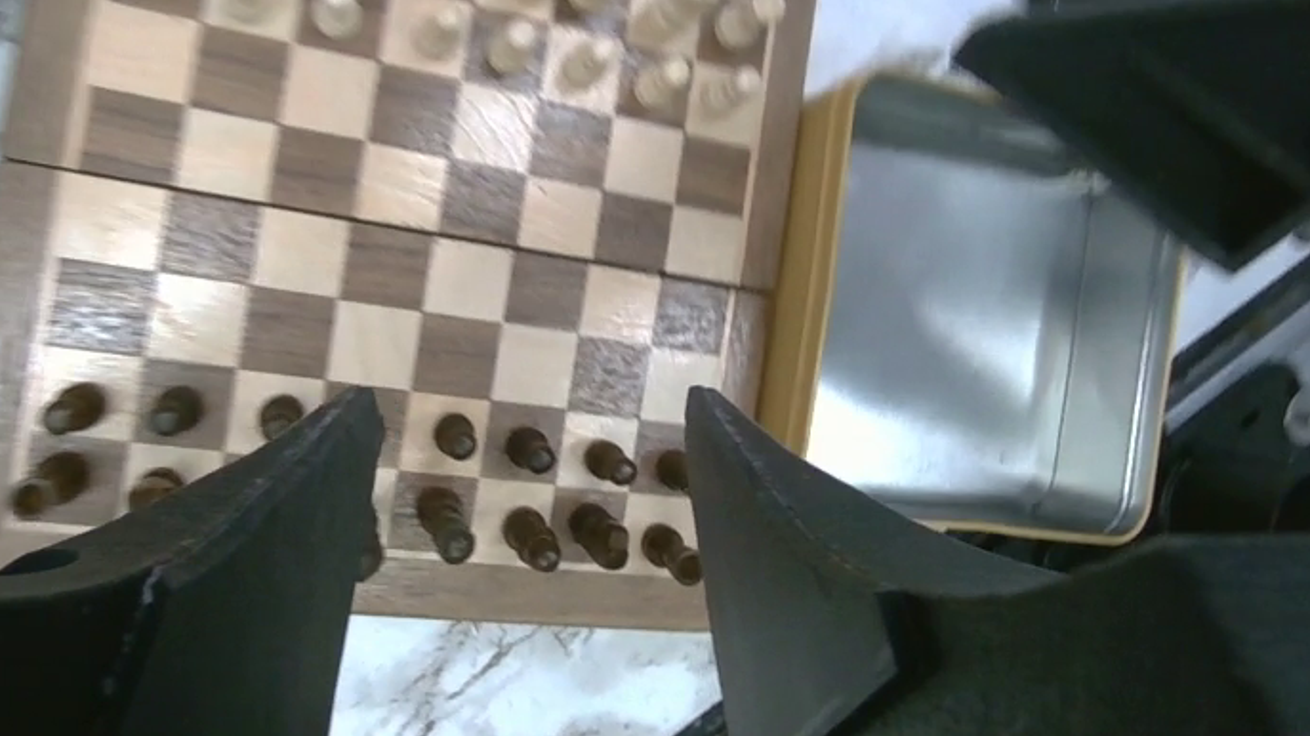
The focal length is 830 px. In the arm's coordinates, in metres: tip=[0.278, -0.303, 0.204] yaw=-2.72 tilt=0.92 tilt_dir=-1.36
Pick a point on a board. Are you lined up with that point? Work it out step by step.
Board: at (267, 113)
Where the gripper would land if lowered straight down: (425, 356)
Offset right in the picture ≈ -0.055 m
Offset up in the picture ≈ 0.087 m
Picture right, in the arm's axes = (cos(yaw), sin(yaw)) = (cos(-2.72), sin(-2.72)) = (-0.912, -0.409)
Picture up, in the arm's axes = (-sin(yaw), cos(yaw)) = (0.409, -0.912)
Move = offset right × picture right + offset up × picture up = -0.055 × (-0.912, -0.409) + 0.087 × (0.409, -0.912) = (0.086, -0.057) m
Goal = tip + move = (0.278, -0.303) + (0.086, -0.057) = (0.364, -0.360) m
Distance to move = √(0.086² + (-0.057)²) = 0.103 m
Lined up (within 0.02 m)? 0.103 ≥ 0.02, so no
